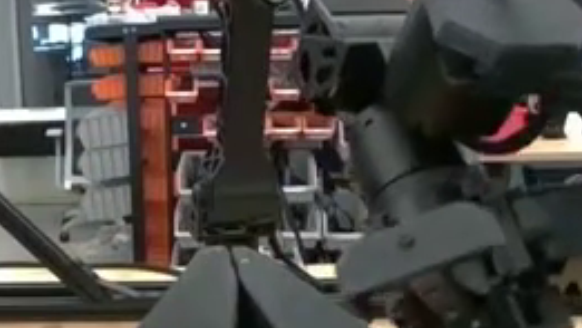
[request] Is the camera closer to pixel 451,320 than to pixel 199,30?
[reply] yes
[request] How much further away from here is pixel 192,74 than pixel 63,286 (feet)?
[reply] about 6.0 ft
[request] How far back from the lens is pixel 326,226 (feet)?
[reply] about 8.0 ft
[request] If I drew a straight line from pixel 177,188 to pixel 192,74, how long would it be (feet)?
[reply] about 1.4 ft
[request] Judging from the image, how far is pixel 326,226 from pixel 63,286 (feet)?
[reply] about 5.6 ft
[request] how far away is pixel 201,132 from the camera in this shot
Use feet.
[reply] about 8.5 ft
